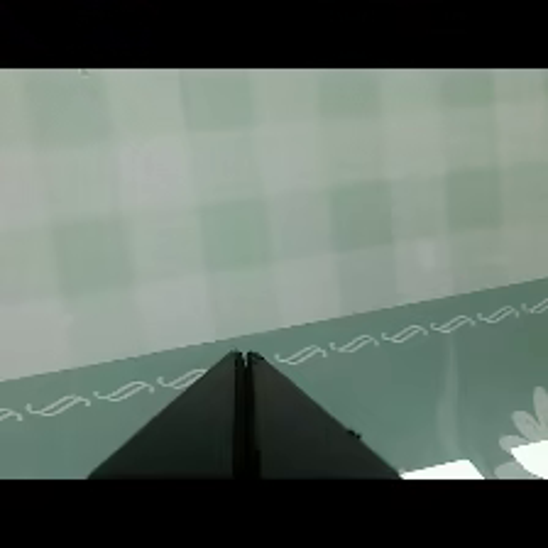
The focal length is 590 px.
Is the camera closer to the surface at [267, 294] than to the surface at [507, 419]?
Yes.
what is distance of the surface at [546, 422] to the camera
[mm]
About 396 mm.
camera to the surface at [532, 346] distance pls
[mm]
About 385 mm.
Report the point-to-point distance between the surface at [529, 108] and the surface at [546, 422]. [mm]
About 206 mm.
